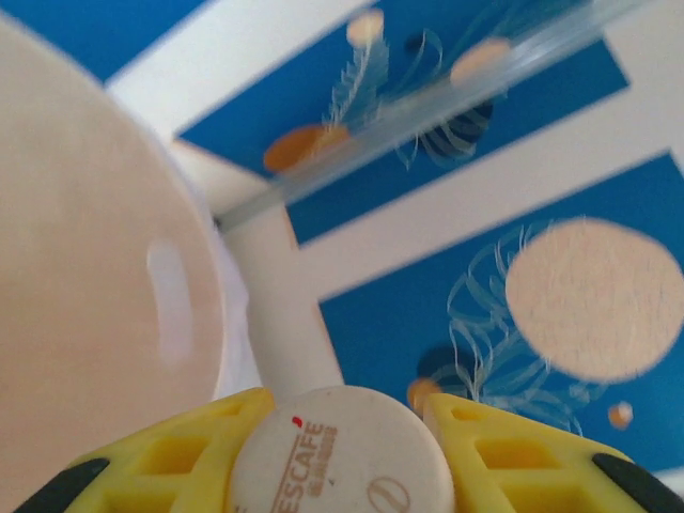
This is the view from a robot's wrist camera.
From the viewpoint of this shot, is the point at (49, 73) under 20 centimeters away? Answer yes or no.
no
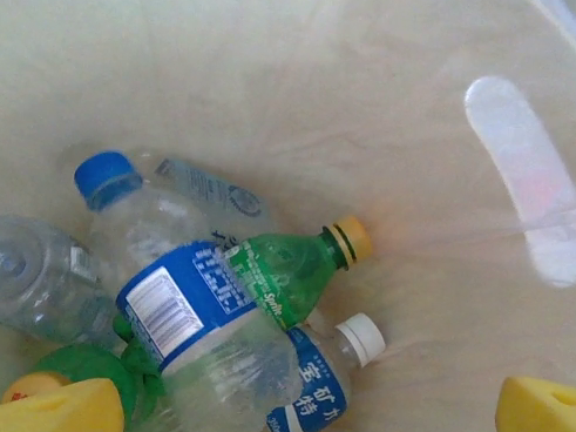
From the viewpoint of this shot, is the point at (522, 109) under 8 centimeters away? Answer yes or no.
no
